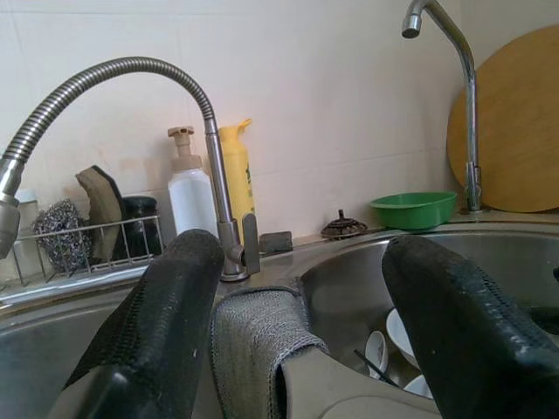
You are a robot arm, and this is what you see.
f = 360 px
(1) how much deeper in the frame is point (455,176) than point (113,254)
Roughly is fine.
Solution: 0.25 m
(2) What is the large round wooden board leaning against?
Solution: The round wooden board is leaning against the tiled wall.
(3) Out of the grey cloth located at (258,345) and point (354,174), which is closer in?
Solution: the grey cloth located at (258,345)
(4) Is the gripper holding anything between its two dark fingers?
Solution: No, the gripper's fingers are open and nothing is held between them.
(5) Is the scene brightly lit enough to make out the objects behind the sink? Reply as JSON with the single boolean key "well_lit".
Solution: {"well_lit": true}
